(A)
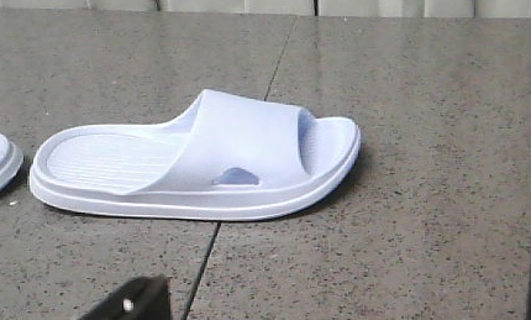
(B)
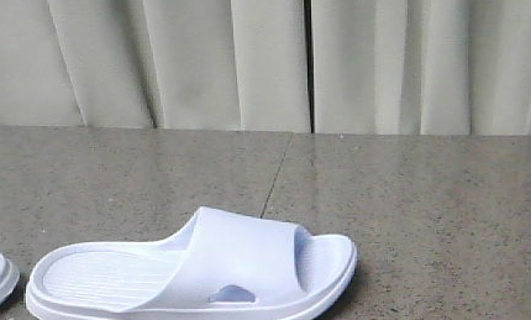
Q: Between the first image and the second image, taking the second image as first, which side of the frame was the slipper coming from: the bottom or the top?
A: The bottom.
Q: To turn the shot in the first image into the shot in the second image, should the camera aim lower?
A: No.
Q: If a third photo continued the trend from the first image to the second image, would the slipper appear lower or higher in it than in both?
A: Lower.
